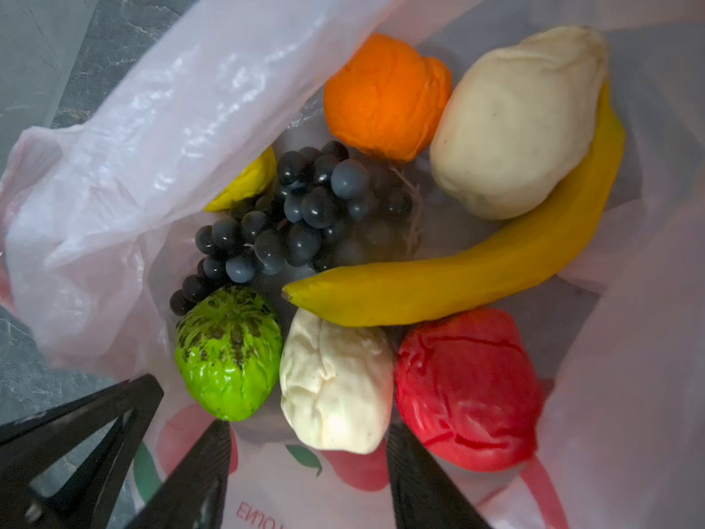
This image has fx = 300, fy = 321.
- What's the camera depth reading for the spot at pixel (276, 20)?
- Close to 72mm.
- Guess how far the spot at pixel (181, 348) is from the lens.
- Estimated at 148mm.
- Which one is farther, camera-wise: the spot at pixel (338, 173) or the spot at pixel (237, 449)?
- The spot at pixel (237, 449) is farther.
- how far away is the spot at pixel (181, 348) from the spot at pixel (434, 467)
- Somewhere around 134mm.
- In three-dimensional space, how far apart are the spot at pixel (177, 146) and the spot at pixel (237, 449)?
- It's about 159mm.
- Find the depth of the spot at pixel (177, 146).
- It's roughly 82mm from the lens.
- I want to know how far the spot at pixel (265, 165) is from the spot at pixel (276, 20).
- Approximately 109mm.
- In this picture, how far from the camera is the spot at pixel (434, 467)?
- Looks like 74mm.
